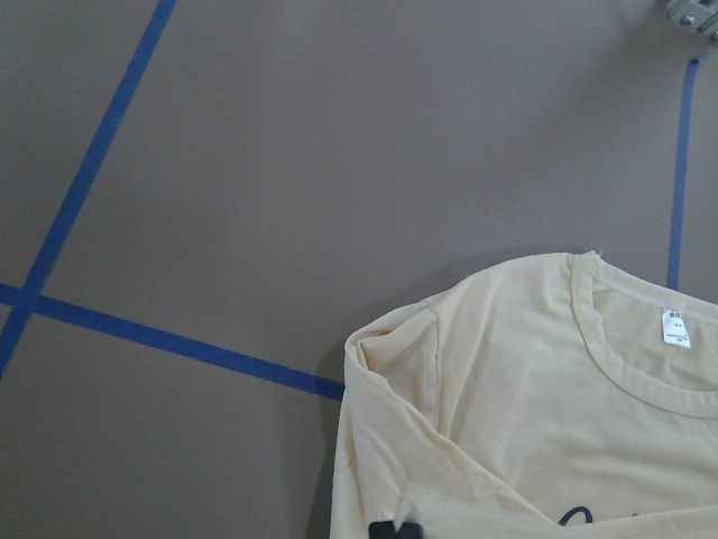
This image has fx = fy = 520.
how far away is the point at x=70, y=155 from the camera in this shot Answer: Looks like 29.9 cm.
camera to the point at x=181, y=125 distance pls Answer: Roughly 32.0 cm from the viewpoint.
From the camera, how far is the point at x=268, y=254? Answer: Its depth is about 31.4 cm.
